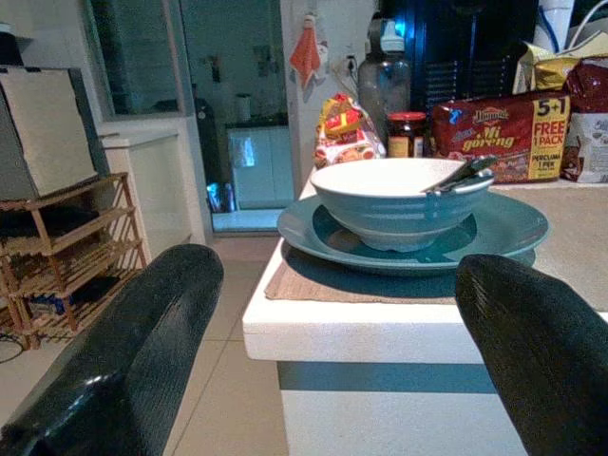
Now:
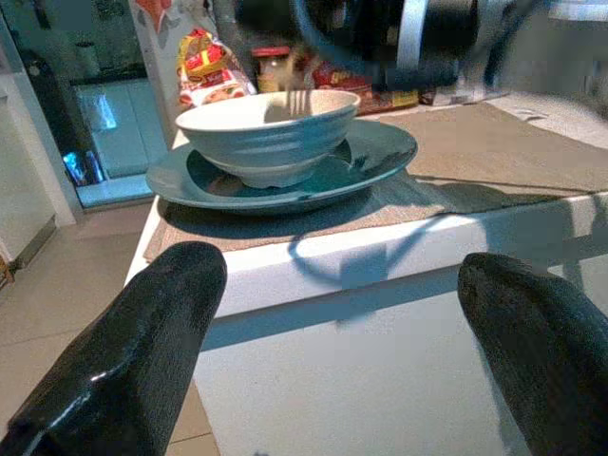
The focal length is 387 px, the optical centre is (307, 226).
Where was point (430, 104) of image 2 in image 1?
[575, 180]
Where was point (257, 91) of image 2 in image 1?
[387, 152]
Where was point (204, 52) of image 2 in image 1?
[343, 115]
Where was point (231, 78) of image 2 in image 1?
[364, 138]
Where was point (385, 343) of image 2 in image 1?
[485, 434]
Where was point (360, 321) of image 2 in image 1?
[459, 403]
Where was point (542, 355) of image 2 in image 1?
on the gripper
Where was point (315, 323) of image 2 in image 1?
[411, 393]
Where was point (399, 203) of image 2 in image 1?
hidden
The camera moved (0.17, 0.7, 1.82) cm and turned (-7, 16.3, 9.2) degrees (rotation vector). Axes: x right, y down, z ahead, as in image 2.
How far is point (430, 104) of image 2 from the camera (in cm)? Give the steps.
Same point in image 1: (575, 180)
Lens distortion: small
Corrected for the turn = (575, 180) rotated by (7, -16.3, -9.2) degrees = (428, 111)
Parallax in y = 111 - 104 = 7 px, too small to triangulate
Depth by eye: about 63.1 cm
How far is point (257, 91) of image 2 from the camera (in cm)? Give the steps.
Same point in image 1: (387, 152)
Lens distortion: small
Corrected for the turn = (387, 152) rotated by (7, -16.3, -9.2) degrees = (260, 100)
Parallax in y = 100 - 91 = 9 px, too small to triangulate
Depth by eye: about 64.7 cm
